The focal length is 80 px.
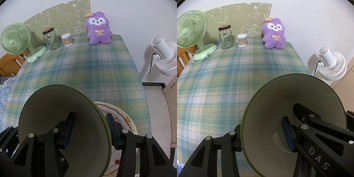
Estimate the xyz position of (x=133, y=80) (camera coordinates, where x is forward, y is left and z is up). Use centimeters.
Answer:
(26.9, -16.3, 3.2)

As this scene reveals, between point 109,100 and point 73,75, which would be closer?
point 109,100

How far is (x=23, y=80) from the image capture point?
0.370 m

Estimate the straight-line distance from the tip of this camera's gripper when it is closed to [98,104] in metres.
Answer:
0.070

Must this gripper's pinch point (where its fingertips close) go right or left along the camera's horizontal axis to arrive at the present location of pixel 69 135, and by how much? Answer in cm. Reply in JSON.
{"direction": "left", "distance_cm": 2.4}

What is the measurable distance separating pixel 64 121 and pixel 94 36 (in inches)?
16.84

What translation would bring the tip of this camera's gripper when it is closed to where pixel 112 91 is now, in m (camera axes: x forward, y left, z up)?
(0.133, -0.073, 0.036)

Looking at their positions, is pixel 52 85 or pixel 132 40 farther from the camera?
pixel 132 40

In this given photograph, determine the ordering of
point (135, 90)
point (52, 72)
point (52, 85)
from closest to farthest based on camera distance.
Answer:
point (52, 85)
point (135, 90)
point (52, 72)

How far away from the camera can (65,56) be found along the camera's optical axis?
1.290ft

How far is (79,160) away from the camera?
92mm

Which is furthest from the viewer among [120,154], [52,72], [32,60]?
[32,60]

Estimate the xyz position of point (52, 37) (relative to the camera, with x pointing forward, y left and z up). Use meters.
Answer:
(0.384, 0.209, 0.294)

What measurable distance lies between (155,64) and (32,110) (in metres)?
0.699

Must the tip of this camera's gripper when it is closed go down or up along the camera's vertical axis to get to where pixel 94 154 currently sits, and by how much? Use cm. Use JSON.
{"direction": "down", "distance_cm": 3.9}

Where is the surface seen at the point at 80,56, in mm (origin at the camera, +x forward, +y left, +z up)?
(371, 35, 147)

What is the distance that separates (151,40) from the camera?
1.458ft

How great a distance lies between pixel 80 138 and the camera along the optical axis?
11.1cm

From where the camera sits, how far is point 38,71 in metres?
0.377

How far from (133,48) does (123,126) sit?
63.7cm

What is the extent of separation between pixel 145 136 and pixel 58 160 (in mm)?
82

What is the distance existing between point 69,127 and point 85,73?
250 mm

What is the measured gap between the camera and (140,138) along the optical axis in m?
0.063

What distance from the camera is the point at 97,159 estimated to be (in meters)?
0.072

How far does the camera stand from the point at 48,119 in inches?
4.61

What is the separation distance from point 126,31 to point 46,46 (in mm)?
581

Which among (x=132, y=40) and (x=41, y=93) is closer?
(x=41, y=93)
